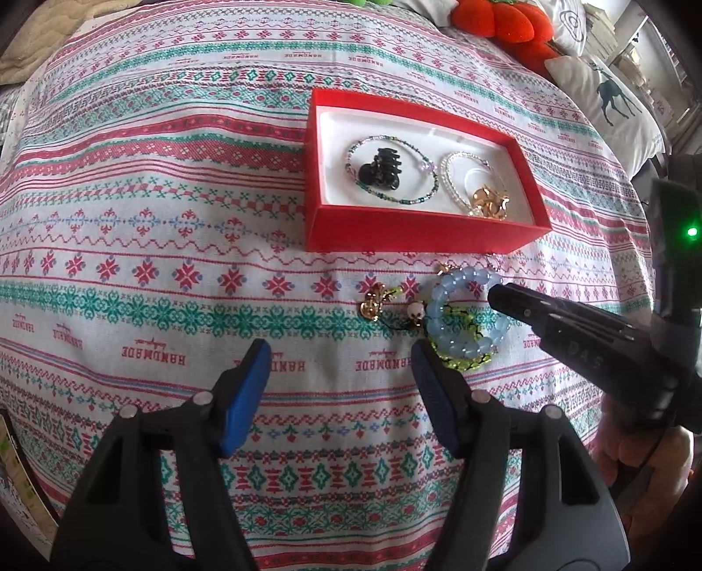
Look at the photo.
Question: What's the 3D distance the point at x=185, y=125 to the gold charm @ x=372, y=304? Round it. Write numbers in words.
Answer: Eight inches

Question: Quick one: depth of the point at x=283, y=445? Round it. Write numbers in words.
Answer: Five inches

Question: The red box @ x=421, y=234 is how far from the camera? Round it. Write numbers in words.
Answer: Six inches

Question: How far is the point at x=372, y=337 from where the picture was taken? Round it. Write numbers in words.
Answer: Six inches

